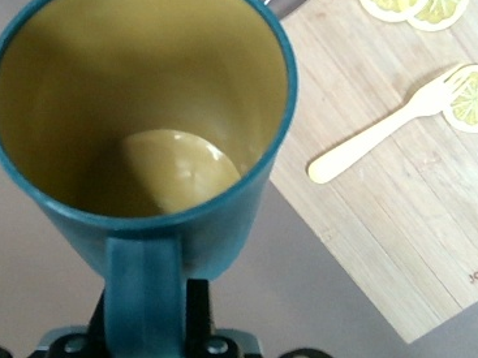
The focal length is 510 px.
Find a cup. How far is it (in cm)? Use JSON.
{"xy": [140, 85], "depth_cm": 18.3}
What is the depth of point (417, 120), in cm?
44.7
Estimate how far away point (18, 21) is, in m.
0.141
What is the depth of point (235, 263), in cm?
50.4
